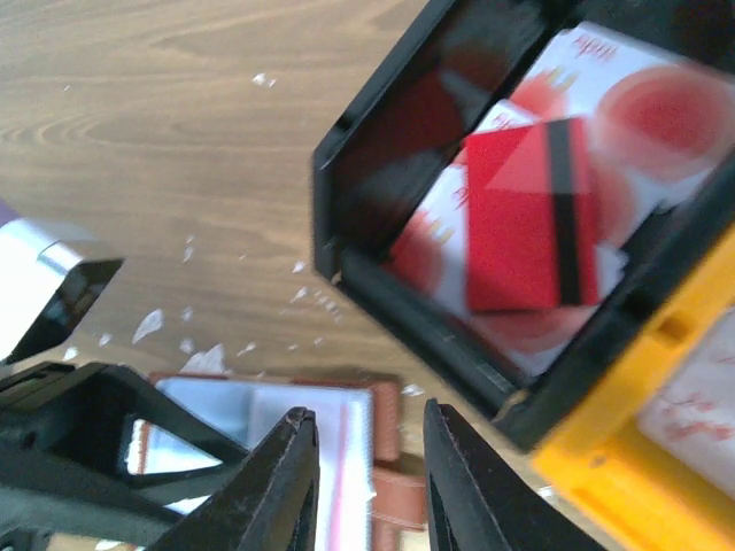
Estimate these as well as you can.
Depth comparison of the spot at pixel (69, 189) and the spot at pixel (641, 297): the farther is the spot at pixel (69, 189).
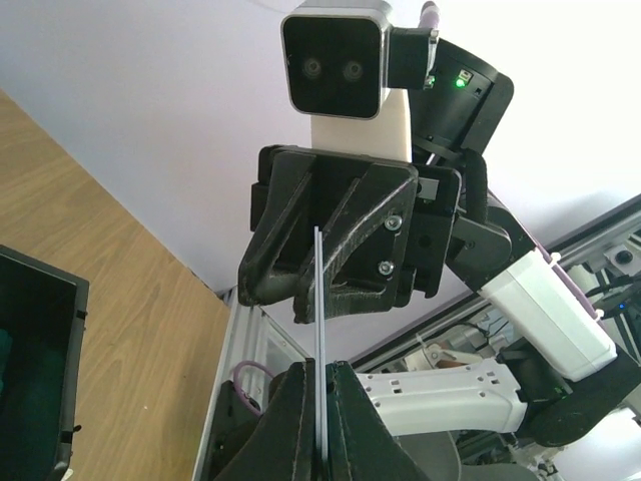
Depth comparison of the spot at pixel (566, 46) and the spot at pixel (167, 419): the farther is the spot at pixel (566, 46).
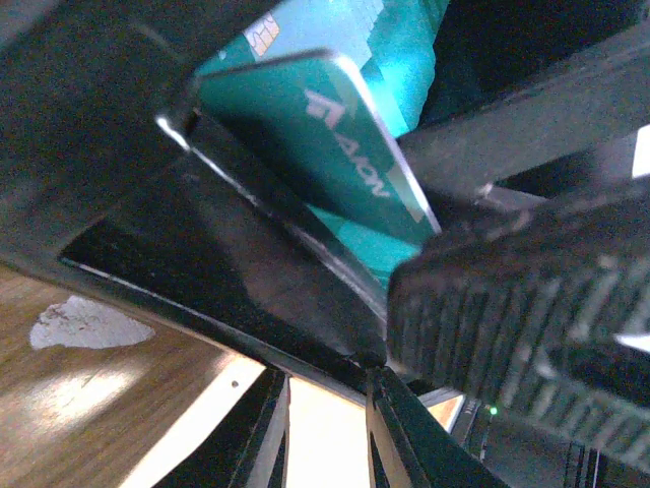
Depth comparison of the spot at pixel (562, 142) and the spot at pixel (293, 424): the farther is the spot at pixel (293, 424).
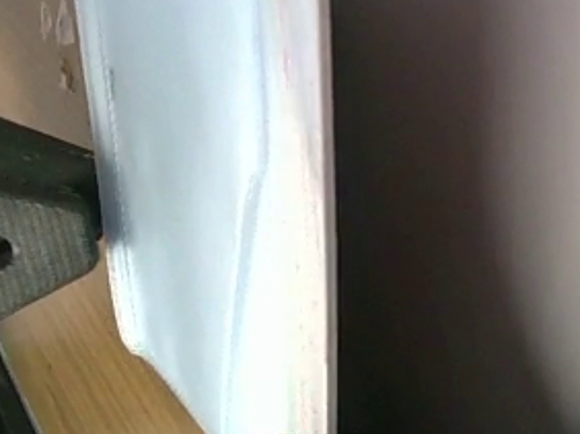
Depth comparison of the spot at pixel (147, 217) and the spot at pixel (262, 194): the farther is the spot at pixel (147, 217).
